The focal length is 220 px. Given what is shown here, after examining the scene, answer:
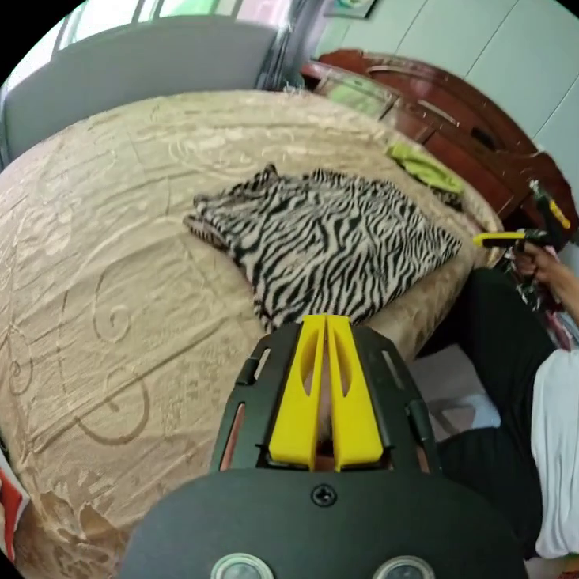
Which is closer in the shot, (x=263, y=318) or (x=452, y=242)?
(x=263, y=318)

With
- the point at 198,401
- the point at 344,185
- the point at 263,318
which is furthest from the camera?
the point at 344,185

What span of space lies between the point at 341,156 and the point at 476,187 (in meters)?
0.900

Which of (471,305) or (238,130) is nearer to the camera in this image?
(471,305)

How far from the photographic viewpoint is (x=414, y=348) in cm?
40.2

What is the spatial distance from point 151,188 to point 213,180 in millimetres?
157

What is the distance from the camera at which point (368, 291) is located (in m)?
0.379

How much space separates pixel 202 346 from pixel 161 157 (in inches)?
24.34

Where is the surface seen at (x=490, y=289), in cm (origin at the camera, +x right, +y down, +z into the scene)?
(61.5, -2.2, 51.7)

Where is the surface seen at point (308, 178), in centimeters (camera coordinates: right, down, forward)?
(4.8, -33.3, 63.4)

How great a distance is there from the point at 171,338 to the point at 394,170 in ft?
3.799

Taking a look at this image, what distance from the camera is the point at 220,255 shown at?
1.274ft

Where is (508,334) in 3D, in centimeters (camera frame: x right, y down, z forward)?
(58.6, 9.9, 40.5)

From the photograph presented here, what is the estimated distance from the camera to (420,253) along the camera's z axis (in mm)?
504

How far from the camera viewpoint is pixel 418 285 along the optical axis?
0.452 metres

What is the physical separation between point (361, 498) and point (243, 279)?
349mm

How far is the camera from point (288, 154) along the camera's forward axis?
73.0 cm

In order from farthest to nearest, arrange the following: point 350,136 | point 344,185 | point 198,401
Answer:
1. point 350,136
2. point 344,185
3. point 198,401

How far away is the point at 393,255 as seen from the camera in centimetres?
46.9

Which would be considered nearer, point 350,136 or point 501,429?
point 501,429

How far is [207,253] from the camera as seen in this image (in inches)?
15.17

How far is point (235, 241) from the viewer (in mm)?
368

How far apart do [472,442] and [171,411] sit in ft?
1.774
